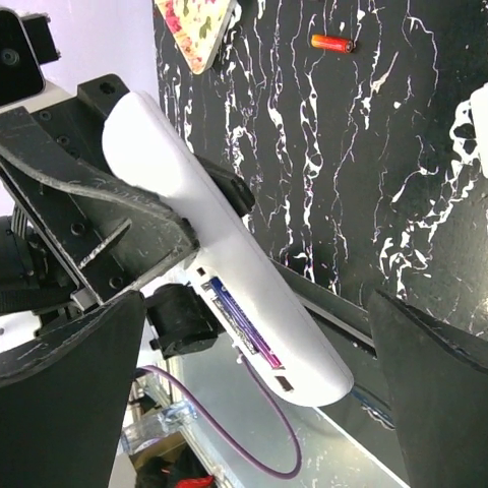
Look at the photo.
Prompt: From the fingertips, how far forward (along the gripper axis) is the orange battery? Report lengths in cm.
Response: 27.0 centimetres

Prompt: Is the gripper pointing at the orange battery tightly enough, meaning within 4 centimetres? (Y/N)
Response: N

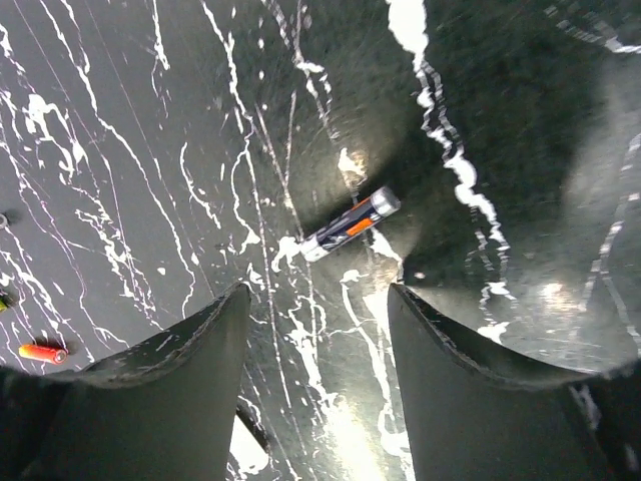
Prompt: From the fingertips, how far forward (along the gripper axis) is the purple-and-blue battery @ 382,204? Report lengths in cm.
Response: 1.7 centimetres

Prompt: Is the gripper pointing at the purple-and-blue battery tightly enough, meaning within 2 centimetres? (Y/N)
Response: N

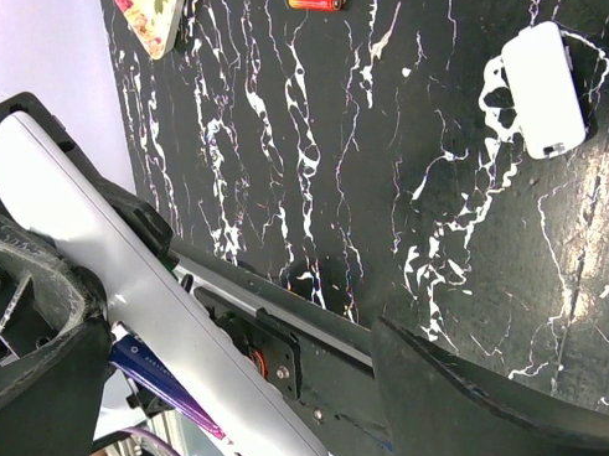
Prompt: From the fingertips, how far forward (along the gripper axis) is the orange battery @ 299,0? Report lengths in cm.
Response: 27.3 centimetres

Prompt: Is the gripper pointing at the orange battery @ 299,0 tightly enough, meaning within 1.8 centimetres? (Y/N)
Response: N

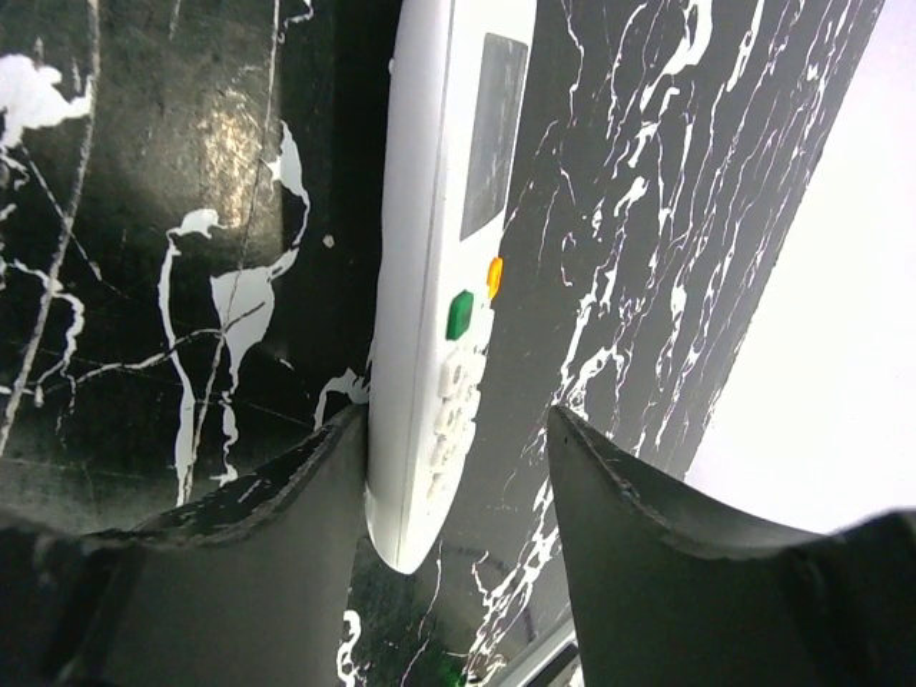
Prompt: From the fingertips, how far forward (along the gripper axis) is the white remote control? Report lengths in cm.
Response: 2.7 centimetres

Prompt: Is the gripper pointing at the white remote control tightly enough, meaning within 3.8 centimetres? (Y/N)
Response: N

